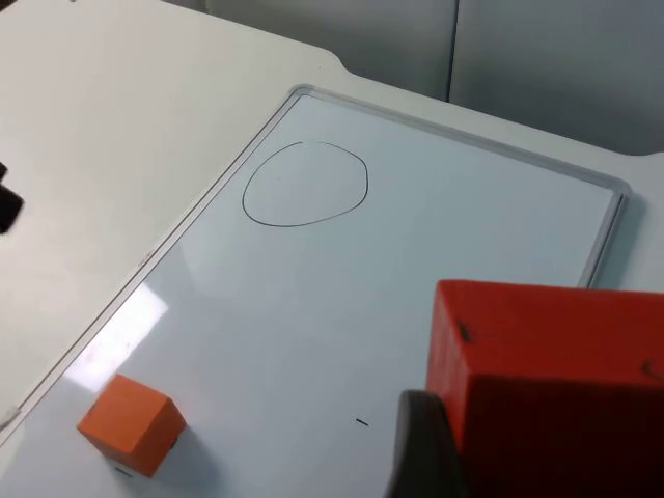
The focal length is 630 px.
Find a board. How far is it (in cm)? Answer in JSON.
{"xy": [277, 316], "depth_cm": 56.9}
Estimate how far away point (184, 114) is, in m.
0.750
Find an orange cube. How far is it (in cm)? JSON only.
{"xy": [135, 422], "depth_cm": 46.1}
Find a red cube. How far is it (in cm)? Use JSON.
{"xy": [547, 374], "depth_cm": 9.2}
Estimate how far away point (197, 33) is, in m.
0.847
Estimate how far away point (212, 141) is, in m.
0.720
